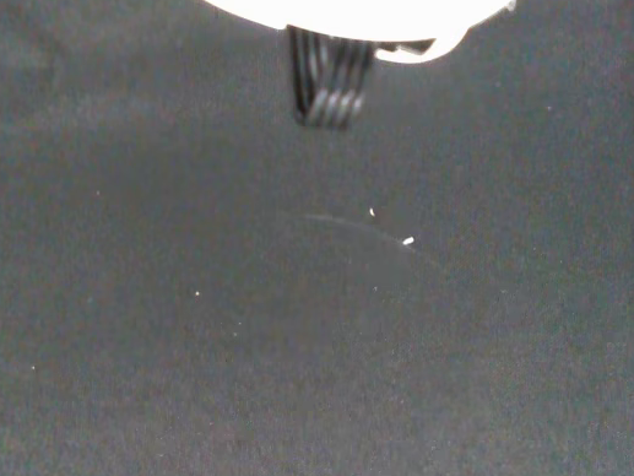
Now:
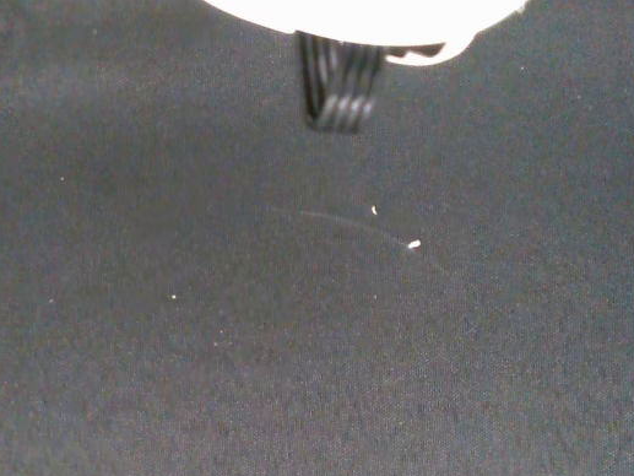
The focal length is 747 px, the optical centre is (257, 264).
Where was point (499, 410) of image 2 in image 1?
[490, 387]
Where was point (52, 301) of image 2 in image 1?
[90, 300]
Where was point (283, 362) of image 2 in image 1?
[296, 349]
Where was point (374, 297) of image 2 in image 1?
[375, 289]
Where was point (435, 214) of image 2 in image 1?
[426, 213]
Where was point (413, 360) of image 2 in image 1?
[412, 344]
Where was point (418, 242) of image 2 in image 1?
[412, 239]
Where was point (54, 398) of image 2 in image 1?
[93, 386]
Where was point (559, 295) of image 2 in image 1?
[539, 282]
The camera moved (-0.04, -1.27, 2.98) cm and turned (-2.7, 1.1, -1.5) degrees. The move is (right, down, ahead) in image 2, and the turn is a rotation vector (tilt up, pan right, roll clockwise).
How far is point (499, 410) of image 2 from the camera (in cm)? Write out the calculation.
In image 1: (490, 387)
Lens distortion: small
Without the rotation = (490, 387) rotated by (2.7, -1.1, 1.5) degrees = (470, 356)
Disparity in y = 356 - 410 = -54 px
Pixels from centre = 356 - 264 = 92 px
Depth = (focal length * move down - pixels from centre * move ahead) / disparity = (747 * (-1.27) - 92 * 2.98) / (-54) = (-948.69 - 274.16) / (-54) = -1222.85 / (-54) = 22.6 cm
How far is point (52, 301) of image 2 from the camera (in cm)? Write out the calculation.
In image 1: (90, 300)
Lens distortion: small
Without the rotation = (90, 300) rotated by (2.7, -1.1, 1.5) degrees = (75, 260)
Disparity in y = 260 - 301 = -41 px
Pixels from centre = 260 - 264 = -4 px
Depth = (focal length * move down - pixels from centre * move ahead) / disparity = (747 * (-1.27) - (-4) * 2.98) / (-41) = (-948.69 - (-11.92)) / (-41) = -936.77 / (-41) = 22.8 cm
